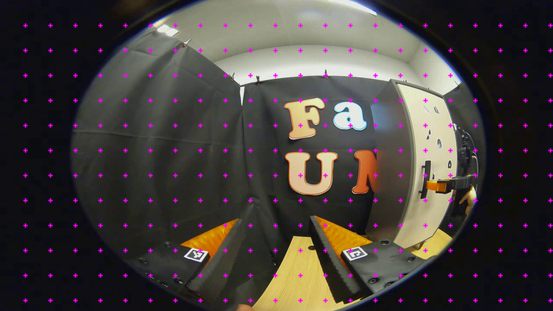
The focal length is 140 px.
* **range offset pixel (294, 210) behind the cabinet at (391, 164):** 470 mm
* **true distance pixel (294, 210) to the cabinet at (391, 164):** 736 mm
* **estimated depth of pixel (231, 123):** 860 mm
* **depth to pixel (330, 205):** 840 mm
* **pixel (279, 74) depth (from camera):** 1095 mm
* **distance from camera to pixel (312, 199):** 899 mm
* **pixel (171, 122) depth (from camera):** 408 mm
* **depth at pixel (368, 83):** 799 mm
